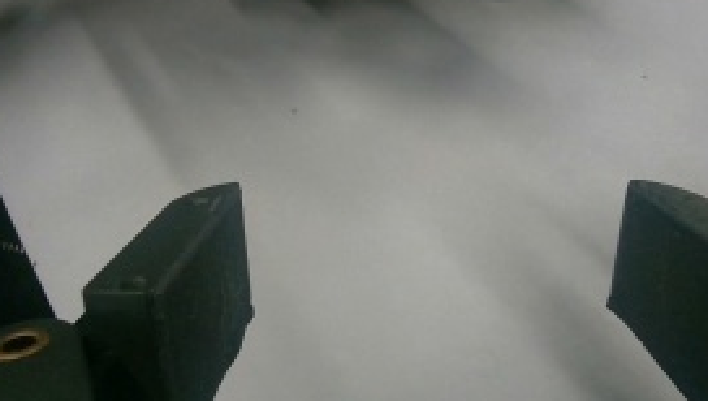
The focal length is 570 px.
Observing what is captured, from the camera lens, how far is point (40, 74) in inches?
11.06

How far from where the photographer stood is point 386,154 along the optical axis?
177 millimetres

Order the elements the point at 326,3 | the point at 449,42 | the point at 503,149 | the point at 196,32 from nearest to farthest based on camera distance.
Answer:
the point at 503,149 → the point at 449,42 → the point at 326,3 → the point at 196,32

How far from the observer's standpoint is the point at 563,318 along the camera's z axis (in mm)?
134

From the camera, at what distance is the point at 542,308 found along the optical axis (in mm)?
137

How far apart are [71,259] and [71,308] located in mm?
21

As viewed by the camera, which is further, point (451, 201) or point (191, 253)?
point (451, 201)

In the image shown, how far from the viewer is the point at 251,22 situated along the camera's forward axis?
0.232m

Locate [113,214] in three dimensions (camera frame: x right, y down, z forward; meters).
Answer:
(-0.091, 0.006, 0.220)

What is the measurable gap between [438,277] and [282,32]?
0.120 metres

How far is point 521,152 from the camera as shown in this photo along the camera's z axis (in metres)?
0.157

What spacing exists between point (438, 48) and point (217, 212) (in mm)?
117

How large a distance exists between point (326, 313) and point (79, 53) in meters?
0.192

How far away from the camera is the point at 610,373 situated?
125 millimetres

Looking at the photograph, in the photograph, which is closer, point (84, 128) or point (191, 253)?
point (191, 253)

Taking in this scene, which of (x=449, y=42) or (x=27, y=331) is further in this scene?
(x=449, y=42)

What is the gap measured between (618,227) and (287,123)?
0.114 m

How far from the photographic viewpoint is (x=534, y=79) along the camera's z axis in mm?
165

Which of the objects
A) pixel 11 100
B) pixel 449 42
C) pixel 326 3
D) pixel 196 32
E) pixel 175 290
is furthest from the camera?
pixel 11 100

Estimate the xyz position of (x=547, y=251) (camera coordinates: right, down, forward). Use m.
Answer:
(0.050, 0.013, 0.143)

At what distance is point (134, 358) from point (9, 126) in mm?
248

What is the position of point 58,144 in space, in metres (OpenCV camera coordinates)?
(-0.126, -0.024, 0.252)

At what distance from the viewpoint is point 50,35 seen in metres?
0.292
